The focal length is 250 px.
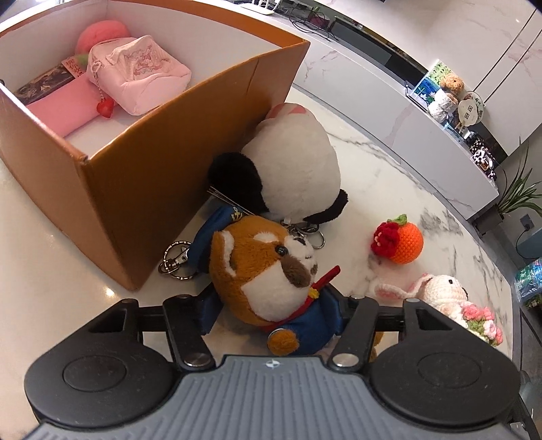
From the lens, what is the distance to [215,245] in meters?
0.12

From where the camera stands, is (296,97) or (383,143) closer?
(296,97)

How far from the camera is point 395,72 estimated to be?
3.819ft

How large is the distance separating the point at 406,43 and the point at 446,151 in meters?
0.66

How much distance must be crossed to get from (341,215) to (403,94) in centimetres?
121.4

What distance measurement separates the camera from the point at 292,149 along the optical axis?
16.4cm

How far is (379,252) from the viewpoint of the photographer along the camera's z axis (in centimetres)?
22.5

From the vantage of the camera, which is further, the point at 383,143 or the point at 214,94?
the point at 383,143

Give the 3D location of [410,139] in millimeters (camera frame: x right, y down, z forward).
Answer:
(743, -469, 1156)

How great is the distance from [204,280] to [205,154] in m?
0.08

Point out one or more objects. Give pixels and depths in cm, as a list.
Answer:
- orange cardboard box [163, 176]: 10.0 cm
- white-and-black plush [291, 166]: 16.2 cm
- pink pouch [139, 74]: 18.6 cm
- blue uniform [314, 328]: 12.2 cm
- orange crochet fruit [405, 244]: 21.2 cm

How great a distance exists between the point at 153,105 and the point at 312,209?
7.11 inches

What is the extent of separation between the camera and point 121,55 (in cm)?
16.7

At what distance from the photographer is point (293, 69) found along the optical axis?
0.18m

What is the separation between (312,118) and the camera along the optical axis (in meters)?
0.19

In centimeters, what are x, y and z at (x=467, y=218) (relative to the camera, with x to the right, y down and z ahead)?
(123.8, -5.3, 125.3)

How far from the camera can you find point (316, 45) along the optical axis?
1039 mm

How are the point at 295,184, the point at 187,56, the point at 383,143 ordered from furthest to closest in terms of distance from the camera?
the point at 383,143
the point at 187,56
the point at 295,184
